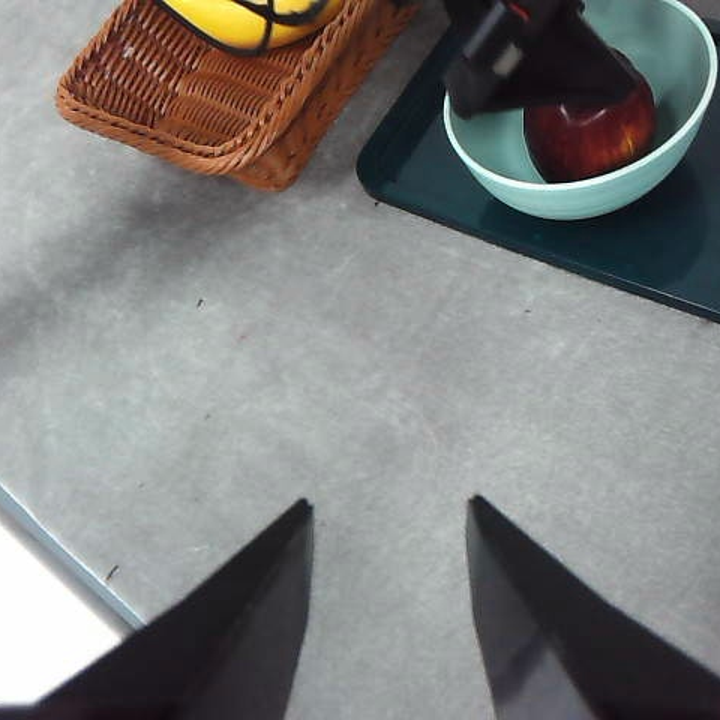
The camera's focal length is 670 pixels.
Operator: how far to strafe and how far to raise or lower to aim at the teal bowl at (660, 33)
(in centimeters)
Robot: right by 12.8; up by 9.9
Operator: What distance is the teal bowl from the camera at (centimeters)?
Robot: 31.8
